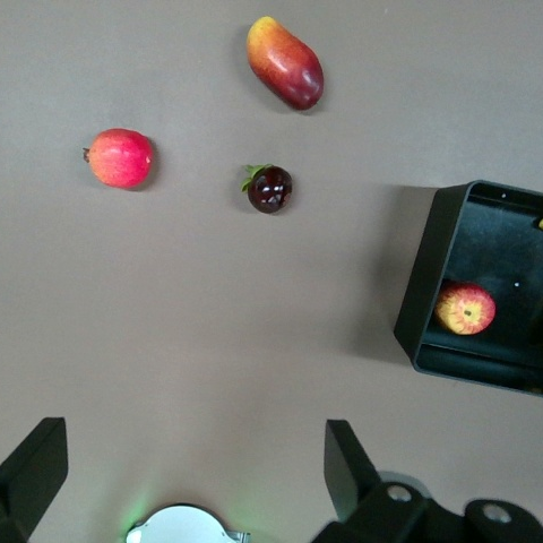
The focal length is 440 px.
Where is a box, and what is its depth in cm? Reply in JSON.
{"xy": [484, 240], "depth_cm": 61.1}
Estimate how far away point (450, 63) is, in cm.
56.3
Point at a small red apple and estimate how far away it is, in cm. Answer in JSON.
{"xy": [464, 310], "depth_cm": 56.6}
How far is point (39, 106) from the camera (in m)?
0.593
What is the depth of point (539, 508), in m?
0.699
